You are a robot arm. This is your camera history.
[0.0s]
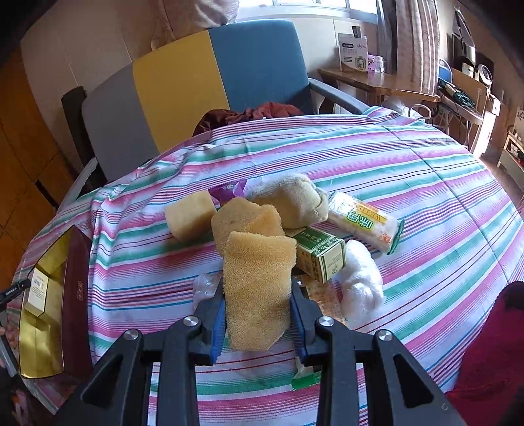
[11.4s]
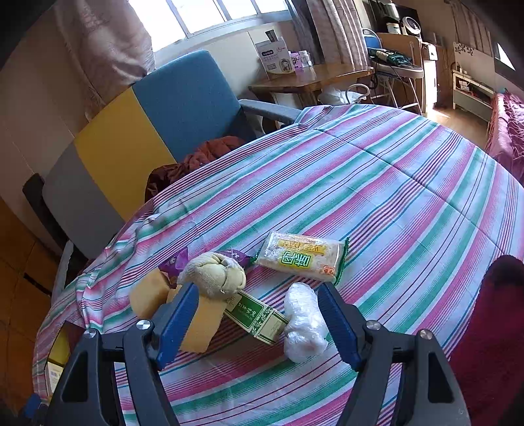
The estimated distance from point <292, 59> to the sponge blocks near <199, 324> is 122.2 cm.
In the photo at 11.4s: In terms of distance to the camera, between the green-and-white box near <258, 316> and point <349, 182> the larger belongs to point <349, 182>.
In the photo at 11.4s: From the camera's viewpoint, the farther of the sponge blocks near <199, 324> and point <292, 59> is point <292, 59>.
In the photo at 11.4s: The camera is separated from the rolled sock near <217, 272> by 17.6 cm.
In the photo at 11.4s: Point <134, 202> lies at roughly 81.1 cm from the camera.
